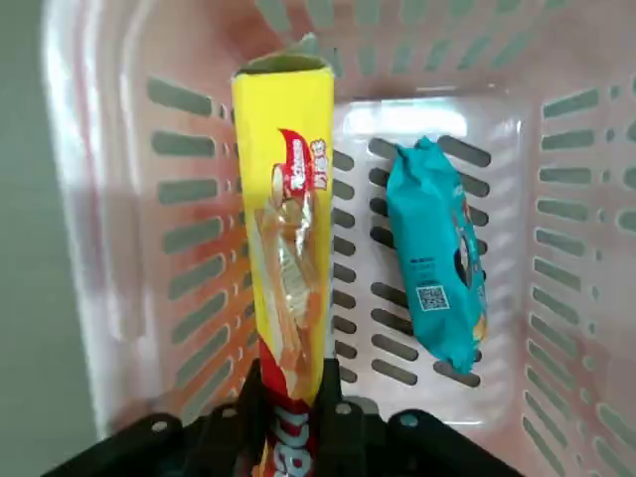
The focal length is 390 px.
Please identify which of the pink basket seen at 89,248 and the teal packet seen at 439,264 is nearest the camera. pink basket
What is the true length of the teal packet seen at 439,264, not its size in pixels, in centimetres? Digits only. 12.5
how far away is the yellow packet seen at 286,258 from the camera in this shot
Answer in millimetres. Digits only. 123
